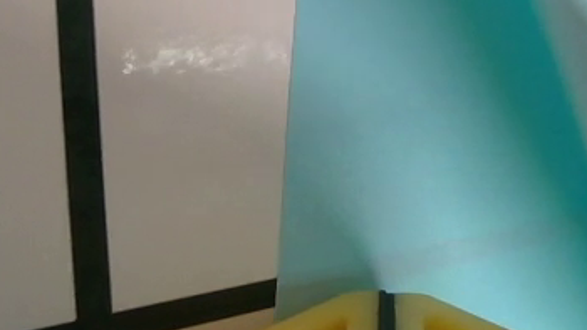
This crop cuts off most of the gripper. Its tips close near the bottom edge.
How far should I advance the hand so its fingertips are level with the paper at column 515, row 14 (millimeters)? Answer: Roughly 30 millimeters.
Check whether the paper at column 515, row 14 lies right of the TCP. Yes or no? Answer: yes
